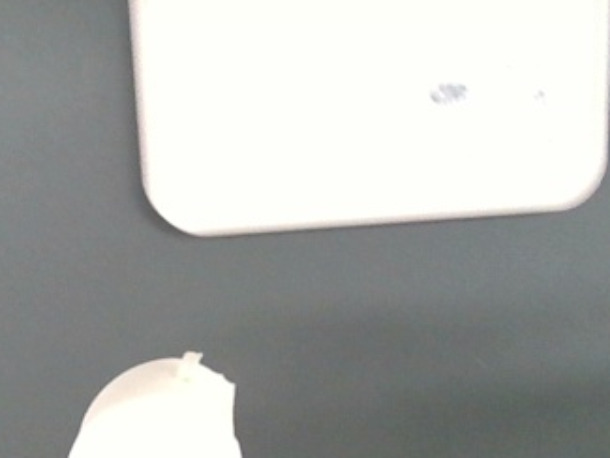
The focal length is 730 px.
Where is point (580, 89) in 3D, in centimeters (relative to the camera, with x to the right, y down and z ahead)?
(18.1, -9.1, 52.9)

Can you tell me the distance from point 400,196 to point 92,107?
0.690 ft

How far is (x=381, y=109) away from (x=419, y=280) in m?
0.118

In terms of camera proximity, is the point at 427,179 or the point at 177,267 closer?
the point at 177,267

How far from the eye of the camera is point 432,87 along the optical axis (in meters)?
0.504

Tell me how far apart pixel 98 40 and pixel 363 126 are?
0.178 m

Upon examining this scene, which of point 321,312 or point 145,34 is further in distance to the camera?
point 321,312

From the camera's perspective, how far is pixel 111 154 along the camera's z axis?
459mm

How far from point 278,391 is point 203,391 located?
34.9cm

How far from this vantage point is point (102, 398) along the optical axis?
151 mm

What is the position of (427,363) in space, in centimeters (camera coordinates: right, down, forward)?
(8.4, 9.5, 52.4)

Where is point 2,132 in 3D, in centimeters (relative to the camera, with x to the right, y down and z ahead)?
(-18.9, -6.1, 44.1)

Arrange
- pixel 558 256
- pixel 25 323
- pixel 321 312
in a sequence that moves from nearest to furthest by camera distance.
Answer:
pixel 25 323
pixel 321 312
pixel 558 256

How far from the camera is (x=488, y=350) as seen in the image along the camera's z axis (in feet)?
1.752

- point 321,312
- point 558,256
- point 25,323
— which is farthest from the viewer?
point 558,256

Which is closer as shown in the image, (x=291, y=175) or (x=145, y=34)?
(x=145, y=34)

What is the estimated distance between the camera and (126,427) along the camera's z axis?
0.461ft

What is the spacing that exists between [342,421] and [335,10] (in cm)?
27.5

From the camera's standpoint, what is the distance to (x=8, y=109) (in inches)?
17.34

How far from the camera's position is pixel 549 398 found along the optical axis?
0.549m

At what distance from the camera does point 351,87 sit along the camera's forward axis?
0.491 m

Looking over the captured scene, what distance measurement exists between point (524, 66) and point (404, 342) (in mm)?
200

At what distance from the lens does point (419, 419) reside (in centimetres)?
52.6
